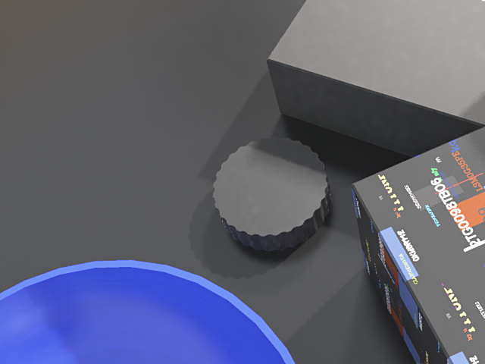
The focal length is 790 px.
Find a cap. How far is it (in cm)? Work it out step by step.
Position in the image: (272, 193)
Edges: (217, 209), (328, 178)
Apparent size = sqrt((328 - 217)**2 + (209 - 178)**2) = 115 px
Actual size ~ 5.3 cm
Distance = focal length * actual size / apparent size = 790 * 5.3 / 115 = 36.4 cm
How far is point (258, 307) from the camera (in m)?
0.348
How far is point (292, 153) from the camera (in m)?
0.369
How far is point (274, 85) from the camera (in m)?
0.382
